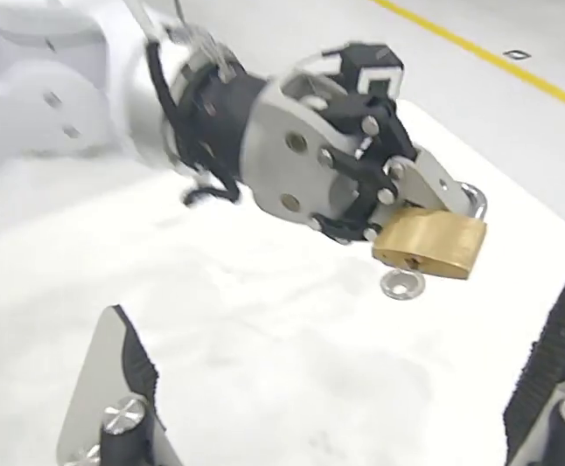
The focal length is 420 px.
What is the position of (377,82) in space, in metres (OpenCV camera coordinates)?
(0.064, -0.098, 0.277)

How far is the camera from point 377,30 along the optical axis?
2.895 meters

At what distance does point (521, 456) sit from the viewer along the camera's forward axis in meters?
0.070

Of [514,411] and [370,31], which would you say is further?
[370,31]

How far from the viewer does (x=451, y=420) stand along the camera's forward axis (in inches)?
11.66

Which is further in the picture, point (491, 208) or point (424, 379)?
point (491, 208)

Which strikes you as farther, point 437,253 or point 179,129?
point 179,129

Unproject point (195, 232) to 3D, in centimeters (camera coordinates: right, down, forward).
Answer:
(-9.8, -0.2, 50.6)

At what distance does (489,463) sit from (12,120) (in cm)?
37.3

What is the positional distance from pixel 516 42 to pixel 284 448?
3005mm

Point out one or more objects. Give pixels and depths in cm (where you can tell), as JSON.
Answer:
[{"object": "brass padlock", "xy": [433, 244], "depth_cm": 18.0}, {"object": "silver key", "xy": [406, 285]}]

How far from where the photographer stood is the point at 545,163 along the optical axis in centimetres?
167.0

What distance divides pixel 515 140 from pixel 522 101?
368 mm

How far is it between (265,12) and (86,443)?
12.178 ft

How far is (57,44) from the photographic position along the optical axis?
22.8cm

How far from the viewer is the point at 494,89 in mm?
2159

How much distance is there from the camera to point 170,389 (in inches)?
14.00

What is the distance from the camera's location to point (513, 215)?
449mm
